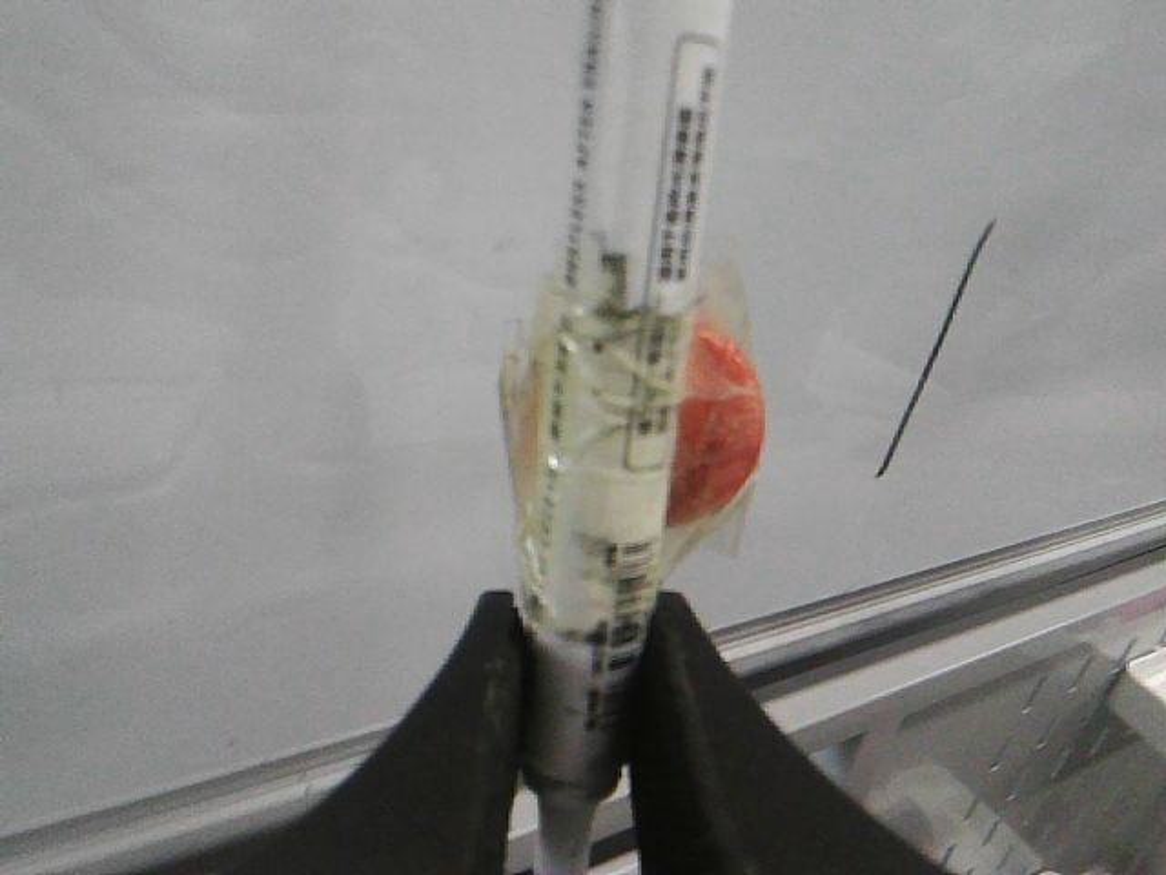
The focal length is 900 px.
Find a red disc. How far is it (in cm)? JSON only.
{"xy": [722, 409], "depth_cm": 13.2}
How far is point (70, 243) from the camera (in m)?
0.147
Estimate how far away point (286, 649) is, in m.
0.207
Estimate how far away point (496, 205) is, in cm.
17.3
